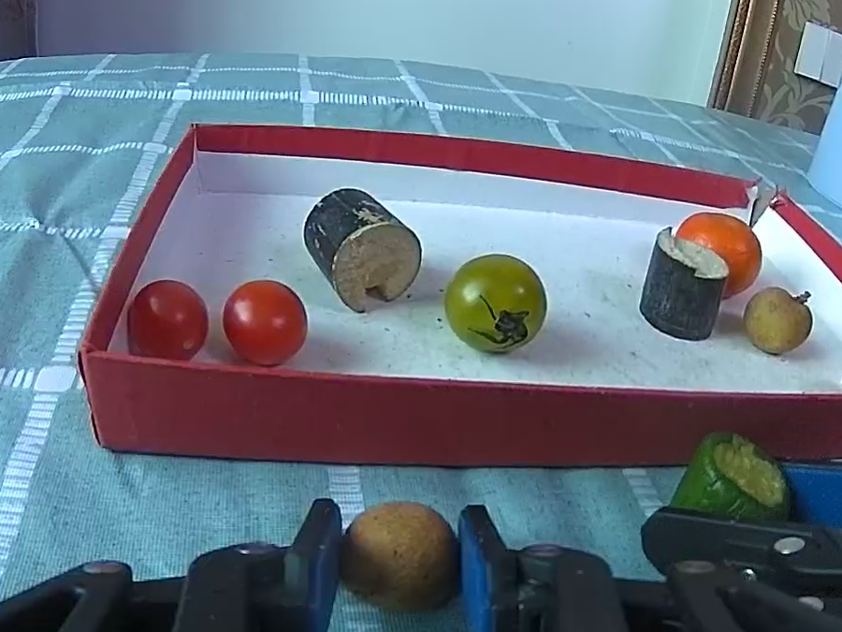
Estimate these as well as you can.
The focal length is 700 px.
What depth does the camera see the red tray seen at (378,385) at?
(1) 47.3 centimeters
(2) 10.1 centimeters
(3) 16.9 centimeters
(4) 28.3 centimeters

3

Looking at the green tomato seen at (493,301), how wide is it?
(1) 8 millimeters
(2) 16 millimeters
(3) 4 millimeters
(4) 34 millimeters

4

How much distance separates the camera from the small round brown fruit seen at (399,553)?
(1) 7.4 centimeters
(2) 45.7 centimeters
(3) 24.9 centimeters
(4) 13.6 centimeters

4

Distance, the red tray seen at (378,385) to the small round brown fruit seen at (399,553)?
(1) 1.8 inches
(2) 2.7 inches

1

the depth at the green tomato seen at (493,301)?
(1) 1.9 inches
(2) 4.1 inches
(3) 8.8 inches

3

